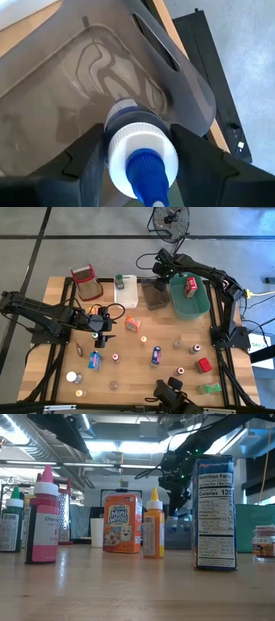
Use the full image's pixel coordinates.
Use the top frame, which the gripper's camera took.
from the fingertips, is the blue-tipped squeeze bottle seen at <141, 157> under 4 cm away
yes
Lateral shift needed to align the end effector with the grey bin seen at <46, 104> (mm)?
85 mm to the left
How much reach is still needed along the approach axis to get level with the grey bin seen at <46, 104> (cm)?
approximately 10.7 cm
